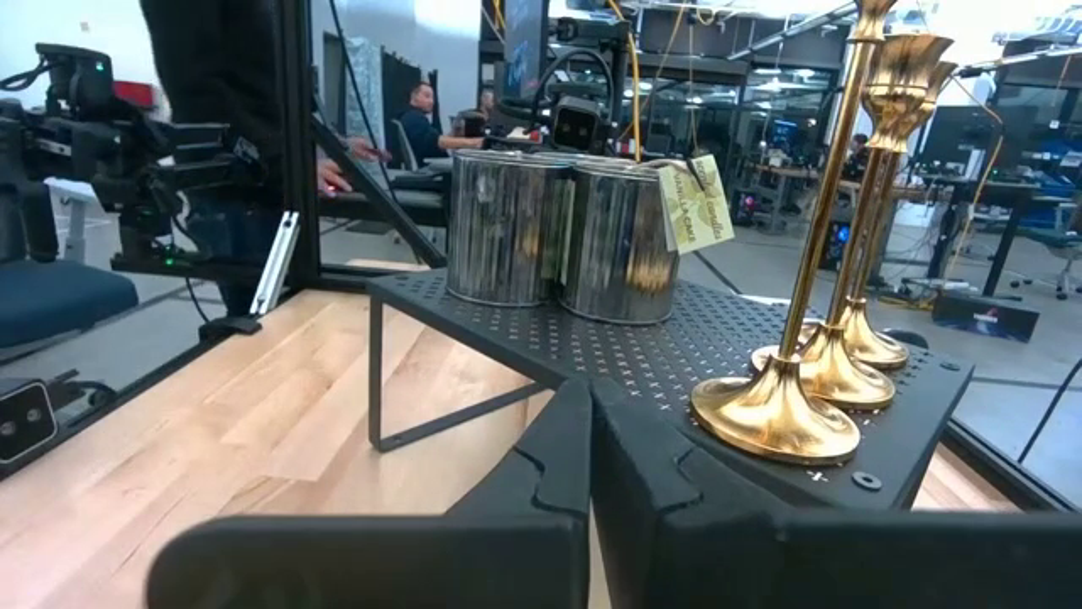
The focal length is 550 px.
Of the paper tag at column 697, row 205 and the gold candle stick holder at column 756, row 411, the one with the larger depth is the paper tag.
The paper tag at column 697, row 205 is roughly 4 centimeters across.
